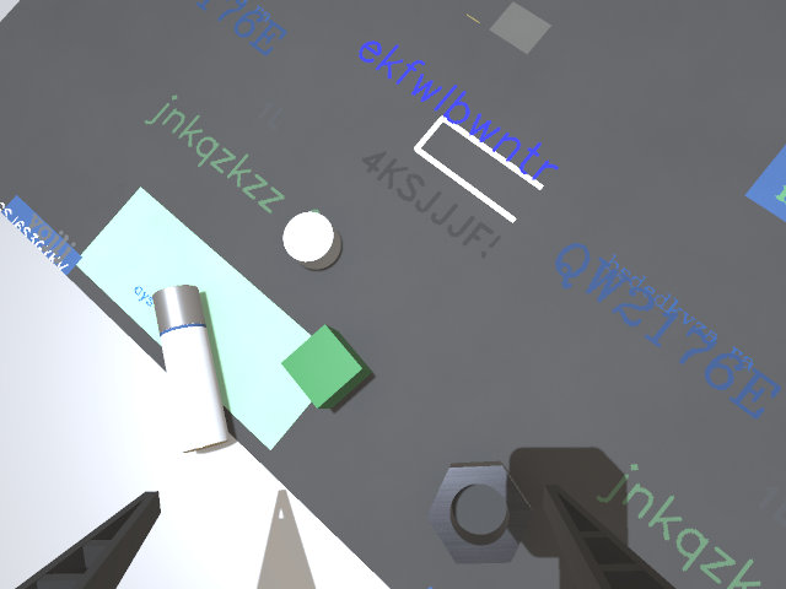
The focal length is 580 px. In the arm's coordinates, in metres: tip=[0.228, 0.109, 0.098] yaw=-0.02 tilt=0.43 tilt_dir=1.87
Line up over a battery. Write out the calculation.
Battery: pixel (189, 368)
Going straight down, the gripper lands at: (396, 464)
Gap right in the picture ≈ -0.078 m
Gap up in the picture ≈ 0.038 m
Picture right, in the arm's axes = (cos(yaw), sin(yaw)) = (cos(-0.02), sin(-0.02)) = (1.000, -0.020)
Picture up, in the arm's axes = (-sin(yaw), cos(yaw)) = (0.020, 1.000)
Move = gap right * picture right + gap up * picture up = -0.078 * (1.000, -0.020) + 0.038 * (0.020, 1.000) = (-0.077, 0.040) m
Goal = tip + move = (0.228, 0.109) + (-0.077, 0.040) = (0.151, 0.149) m
Distance to move = sqrt((-0.077)^2 + 0.040^2) = 0.087 m
Lined up before the move (within 0.02 m)? 0.087 >= 0.02, so no
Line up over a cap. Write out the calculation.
Cap: pixel (312, 241)
Going straight down, the gripper lands at: (396, 464)
Gap right in the picture ≈ -0.031 m
Gap up in the picture ≈ 0.088 m
Picture right, in the arm's axes = (cos(yaw), sin(yaw)) = (cos(-0.02), sin(-0.02)) = (1.000, -0.020)
Picture up, in the arm's axes = (-sin(yaw), cos(yaw)) = (0.020, 1.000)
Move = gap right * picture right + gap up * picture up = -0.031 * (1.000, -0.020) + 0.088 * (0.020, 1.000) = (-0.029, 0.089) m
Goal = tip + move = (0.228, 0.109) + (-0.029, 0.089) = (0.199, 0.198) m
Distance to move = sqrt((-0.029)^2 + 0.089^2) = 0.094 m
Lined up before the move (within 0.02 m)? 0.094 >= 0.02, so no
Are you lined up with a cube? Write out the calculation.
Cube: pixel (326, 367)
Going straight down, the gripper lands at: (396, 464)
Gap right in the picture ≈ -0.023 m
Gap up in the picture ≈ 0.037 m
Picture right, in the arm's axes = (cos(yaw), sin(yaw)) = (cos(-0.02), sin(-0.02)) = (1.000, -0.020)
Picture up, in the arm's axes = (-sin(yaw), cos(yaw)) = (0.020, 1.000)
Move = gap right * picture right + gap up * picture up = -0.023 * (1.000, -0.020) + 0.037 * (0.020, 1.000) = (-0.022, 0.037) m
Goal = tip + move = (0.228, 0.109) + (-0.022, 0.037) = (0.206, 0.146) m
Distance to move = sqrt((-0.022)^2 + 0.037^2) = 0.043 m
Lined up (within 0.02 m)? 0.043 >= 0.02, so no
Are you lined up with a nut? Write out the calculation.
Nut: pixel (466, 540)
Going straight down, the gripper lands at: (396, 464)
Gap right in the picture ≈ 0.026 m
Gap up in the picture ≈ -0.023 m
Picture right, in the arm's axes = (cos(yaw), sin(yaw)) = (cos(-0.02), sin(-0.02)) = (1.000, -0.020)
Picture up, in the arm's axes = (-sin(yaw), cos(yaw)) = (0.020, 1.000)
Move = gap right * picture right + gap up * picture up = 0.026 * (1.000, -0.020) + (-0.023) * (0.020, 1.000) = (0.026, -0.024) m
Goal = tip + move = (0.228, 0.109) + (0.026, -0.024) = (0.254, 0.085) m
Distance to move = sqrt(0.026^2 + (-0.024)^2) = 0.035 m
Lined up (within 0.02 m)? 0.035 >= 0.02, so no
